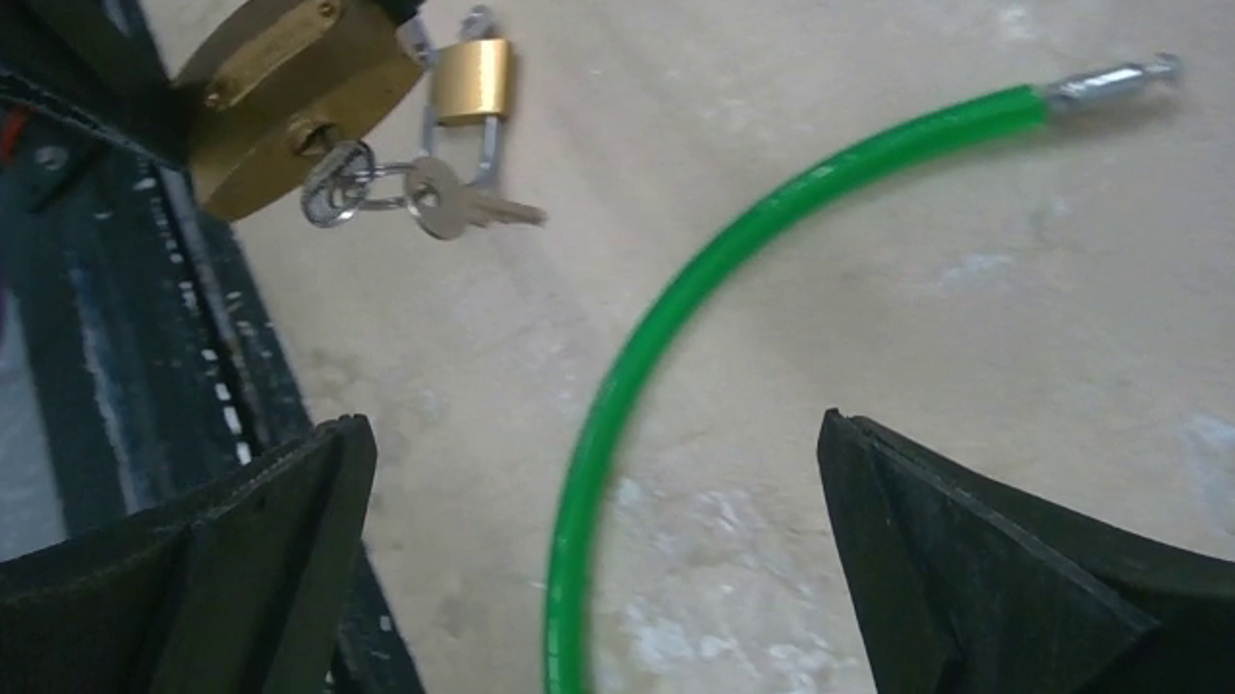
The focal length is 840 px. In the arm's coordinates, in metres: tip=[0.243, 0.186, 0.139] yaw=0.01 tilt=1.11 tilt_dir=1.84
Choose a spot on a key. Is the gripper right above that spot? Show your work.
Key: at (447, 205)
Going straight down, the gripper lands at: (787, 471)
Offset right in the picture ≈ -0.053 m
Offset up in the picture ≈ 0.061 m
Picture right, in the arm's axes = (cos(yaw), sin(yaw)) = (cos(0.01), sin(0.01)) = (1.000, 0.010)
Picture up, in the arm's axes = (-sin(yaw), cos(yaw)) = (-0.010, 1.000)
Move = offset right * picture right + offset up * picture up = -0.053 * (1.000, 0.010) + 0.061 * (-0.010, 1.000) = (-0.054, 0.060) m
New position = tip + move = (0.243, 0.186) + (-0.054, 0.060) = (0.189, 0.246) m
Distance to move = sqrt((-0.054)^2 + 0.060^2) = 0.081 m
Lined up (within 0.02 m)? 0.081 >= 0.02, so no
